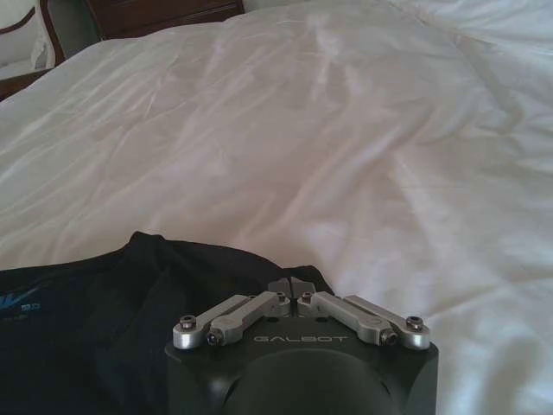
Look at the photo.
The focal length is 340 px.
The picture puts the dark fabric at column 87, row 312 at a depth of 26.8 cm.
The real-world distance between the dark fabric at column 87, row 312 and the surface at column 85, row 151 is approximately 37.2 cm.
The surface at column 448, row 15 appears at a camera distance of 74.9 cm.
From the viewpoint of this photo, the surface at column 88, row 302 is 27.5 cm away.
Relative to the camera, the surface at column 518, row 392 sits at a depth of 19.7 cm.
